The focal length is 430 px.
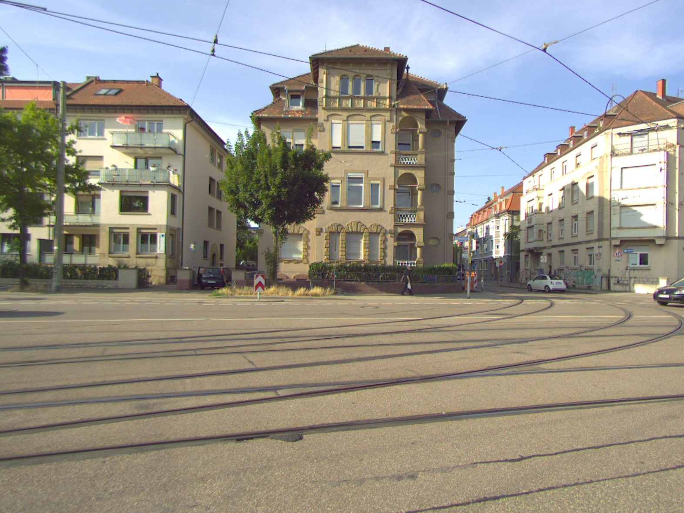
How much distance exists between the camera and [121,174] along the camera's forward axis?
30.7 meters

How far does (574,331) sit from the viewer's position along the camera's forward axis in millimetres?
10062

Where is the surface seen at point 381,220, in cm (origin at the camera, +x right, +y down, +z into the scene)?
(283, -245, 3061)

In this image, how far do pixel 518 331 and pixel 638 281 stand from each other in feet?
102

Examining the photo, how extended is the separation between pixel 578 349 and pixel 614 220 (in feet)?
121

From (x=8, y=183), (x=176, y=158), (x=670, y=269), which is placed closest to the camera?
(x=8, y=183)

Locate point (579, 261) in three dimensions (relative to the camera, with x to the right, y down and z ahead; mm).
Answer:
(23970, 502, 43618)

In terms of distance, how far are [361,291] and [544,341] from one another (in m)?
15.6

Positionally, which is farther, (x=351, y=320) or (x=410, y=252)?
(x=410, y=252)

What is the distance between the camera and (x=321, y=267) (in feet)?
88.5

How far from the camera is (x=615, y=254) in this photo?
1424 inches

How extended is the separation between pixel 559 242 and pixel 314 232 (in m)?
31.7

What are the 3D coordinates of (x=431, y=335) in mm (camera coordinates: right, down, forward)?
(1922, 1624, 9208)

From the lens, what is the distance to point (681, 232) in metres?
36.9

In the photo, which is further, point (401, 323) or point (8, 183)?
point (8, 183)

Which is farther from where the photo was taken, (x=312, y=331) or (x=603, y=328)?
(x=603, y=328)

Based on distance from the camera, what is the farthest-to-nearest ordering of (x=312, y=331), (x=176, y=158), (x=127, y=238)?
(x=176, y=158) → (x=127, y=238) → (x=312, y=331)

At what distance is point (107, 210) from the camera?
30716 millimetres

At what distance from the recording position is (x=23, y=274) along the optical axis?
2351 centimetres

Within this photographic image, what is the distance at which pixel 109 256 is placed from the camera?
30.7 metres

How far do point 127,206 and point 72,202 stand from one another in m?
5.48

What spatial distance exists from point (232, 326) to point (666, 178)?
41.4m

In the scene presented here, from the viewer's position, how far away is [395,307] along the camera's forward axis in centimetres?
1485
